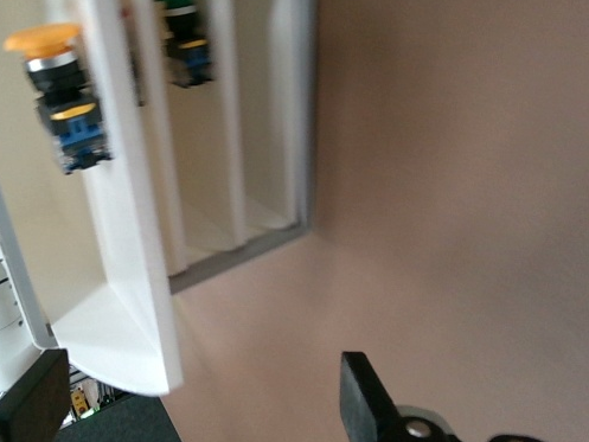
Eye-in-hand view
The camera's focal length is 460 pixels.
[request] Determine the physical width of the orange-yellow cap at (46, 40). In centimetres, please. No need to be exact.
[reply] 2cm or so.
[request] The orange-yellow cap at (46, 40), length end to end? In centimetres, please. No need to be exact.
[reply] Somewhere around 4cm.
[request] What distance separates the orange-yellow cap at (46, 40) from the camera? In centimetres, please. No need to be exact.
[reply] The orange-yellow cap at (46, 40) sits about 25cm away.
